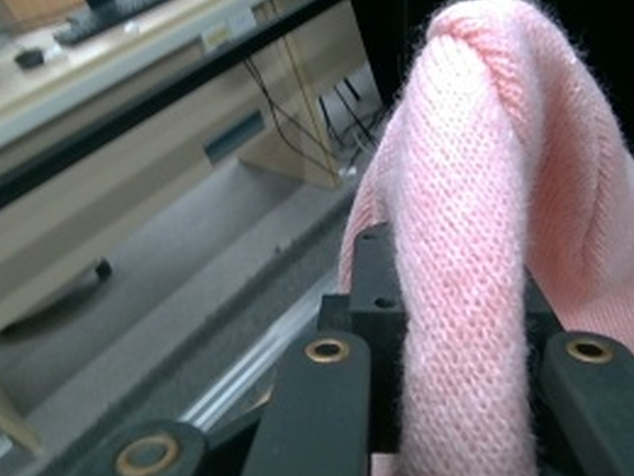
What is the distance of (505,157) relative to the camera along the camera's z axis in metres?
0.083

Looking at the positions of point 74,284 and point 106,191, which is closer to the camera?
point 106,191

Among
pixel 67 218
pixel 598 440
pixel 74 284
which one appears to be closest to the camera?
pixel 598 440

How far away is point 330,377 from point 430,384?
0.016m

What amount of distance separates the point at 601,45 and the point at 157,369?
4.589 ft

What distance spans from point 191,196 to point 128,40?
2.947ft

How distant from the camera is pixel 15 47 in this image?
1.496m

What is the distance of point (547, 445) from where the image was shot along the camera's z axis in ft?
0.234

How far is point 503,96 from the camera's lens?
0.289 ft

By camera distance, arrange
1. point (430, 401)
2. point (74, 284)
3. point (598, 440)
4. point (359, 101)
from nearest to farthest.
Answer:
1. point (598, 440)
2. point (430, 401)
3. point (74, 284)
4. point (359, 101)

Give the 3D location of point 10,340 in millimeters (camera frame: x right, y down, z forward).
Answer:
(-960, 324, 1770)

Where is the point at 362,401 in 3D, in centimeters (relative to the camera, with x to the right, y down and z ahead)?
(0.6, 1.9, 6.2)

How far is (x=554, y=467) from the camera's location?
0.224ft

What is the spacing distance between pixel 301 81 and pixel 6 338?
4.075ft

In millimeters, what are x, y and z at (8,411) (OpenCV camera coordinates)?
(-779, 441, 1425)

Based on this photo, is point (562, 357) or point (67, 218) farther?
point (67, 218)

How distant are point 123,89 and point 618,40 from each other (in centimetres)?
115.8

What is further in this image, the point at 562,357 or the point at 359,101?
the point at 359,101

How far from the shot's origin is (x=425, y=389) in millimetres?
75

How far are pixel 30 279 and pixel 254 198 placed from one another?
831 mm

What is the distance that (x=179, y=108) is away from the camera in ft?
4.629

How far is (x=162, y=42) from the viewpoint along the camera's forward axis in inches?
50.90

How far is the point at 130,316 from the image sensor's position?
5.484ft
